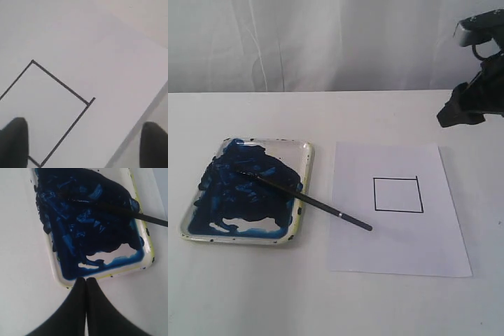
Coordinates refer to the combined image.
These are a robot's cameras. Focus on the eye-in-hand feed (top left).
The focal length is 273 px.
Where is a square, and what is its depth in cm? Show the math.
Location: (39, 111)
Opposite edges: (9, 86), (68, 134)
Span in pixels = sqrt((68 - 9)**2 + (134 - 86)**2) = 76 px
True span ~ 8.6 cm
Distance from the camera = focal length * true span / span in pixels = 273 * 8.6 / 76 = 30.9 cm
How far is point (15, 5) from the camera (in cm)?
34.4
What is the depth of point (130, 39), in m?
0.323
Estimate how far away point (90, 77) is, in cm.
30.8
